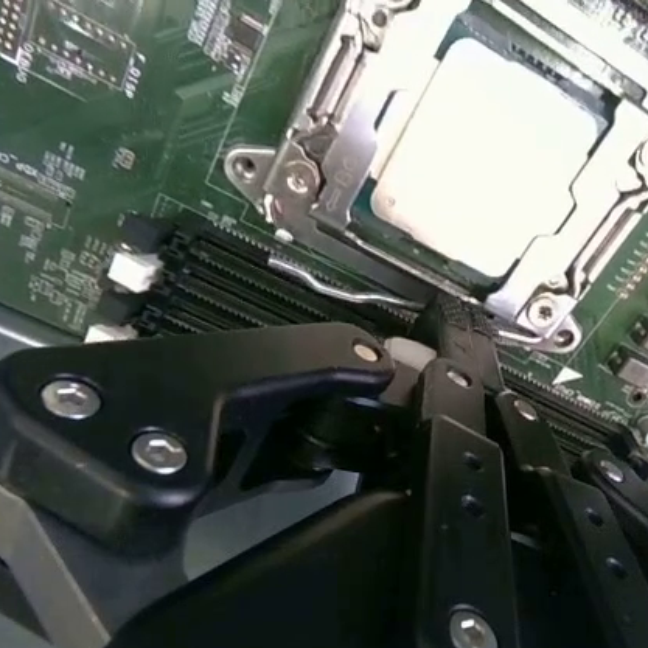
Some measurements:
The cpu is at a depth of 13.8 cm.
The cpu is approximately 4.3 cm in width.
